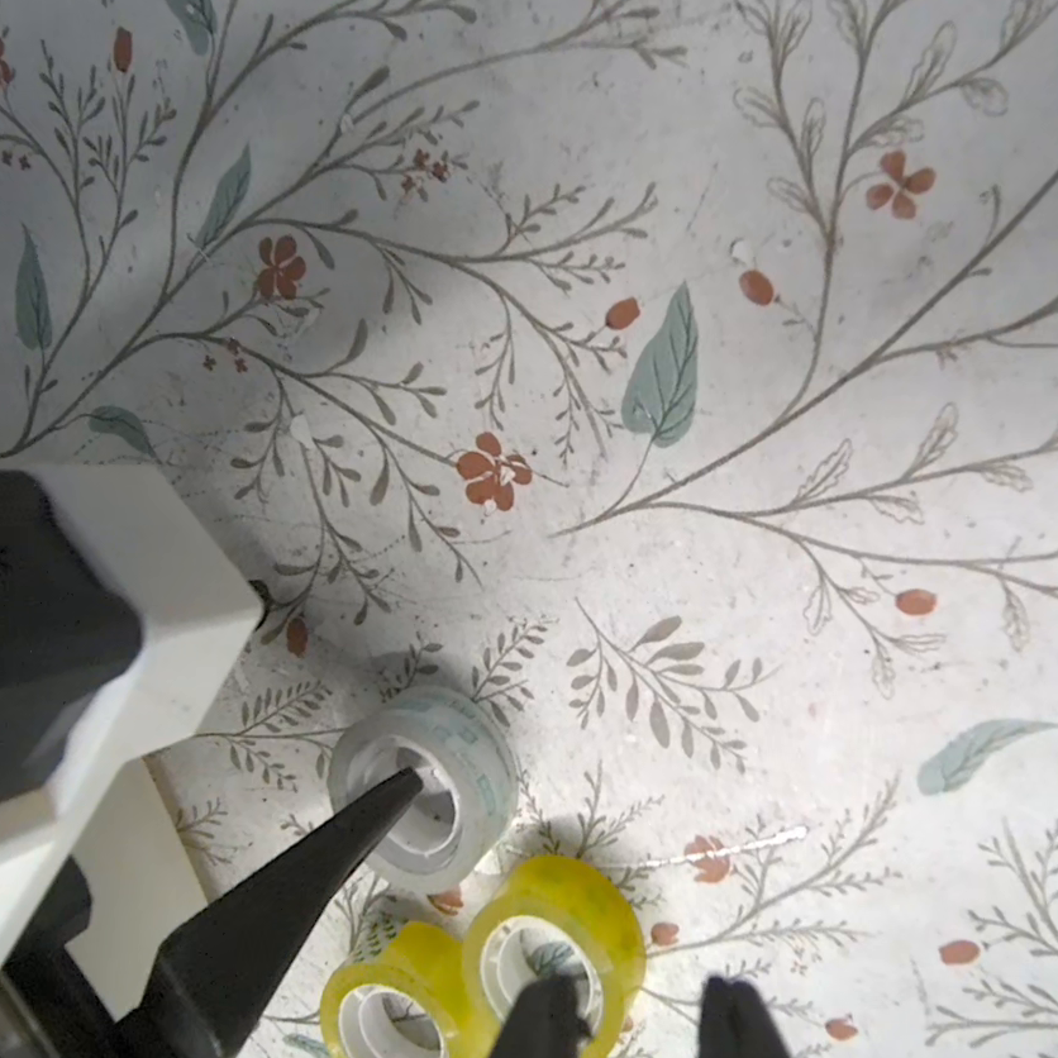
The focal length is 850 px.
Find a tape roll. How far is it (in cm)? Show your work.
Position in the image: (560, 921)
Edges: (481, 912), (636, 995)
Apparent span = √((636 − 481)² + (995 − 912)²) = 176 px
Actual span ≈ 4.4 cm
Distance = focal length × actual span / apparent span = 850 × 4.4 / 176 = 21.3 cm
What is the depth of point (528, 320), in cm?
20.1
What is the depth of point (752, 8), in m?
0.172
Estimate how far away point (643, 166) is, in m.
0.185
